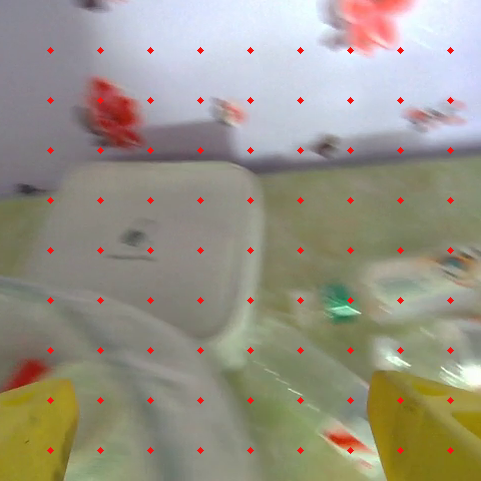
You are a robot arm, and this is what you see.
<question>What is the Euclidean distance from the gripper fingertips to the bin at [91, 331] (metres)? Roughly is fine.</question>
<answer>roughly 0.10 metres</answer>
